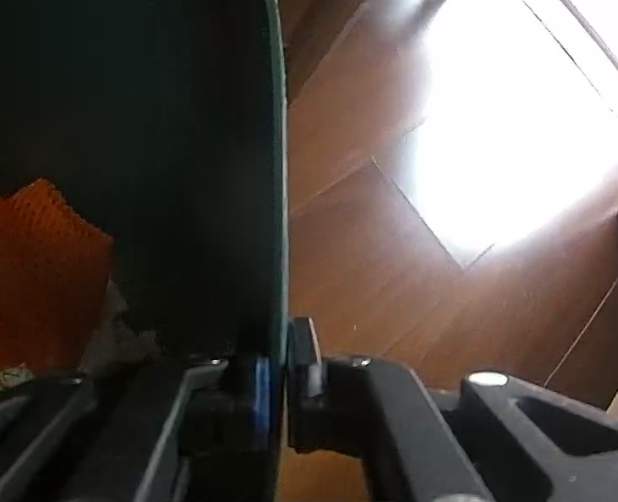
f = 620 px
The spot at column 610, row 363 has a depth from the camera of 58.3 centimetres.
Looking through the camera, the spot at column 384, row 225 is about 52.9 centimetres away.
The straight-line distance between the spot at column 313, row 304 and the spot at column 539, row 51 is 46.1 centimetres.
Looking through the camera, the spot at column 334, row 150 is about 53.3 centimetres away.
A string stretched from the spot at column 384, row 225 to the spot at column 405, row 283 would measure 5.3 centimetres.
The spot at column 334, row 150 lies at a distance from the spot at column 610, row 363 of about 35.8 centimetres.
For the spot at column 313, row 304 versus the spot at column 539, row 51, closer to the camera is the spot at column 313, row 304.
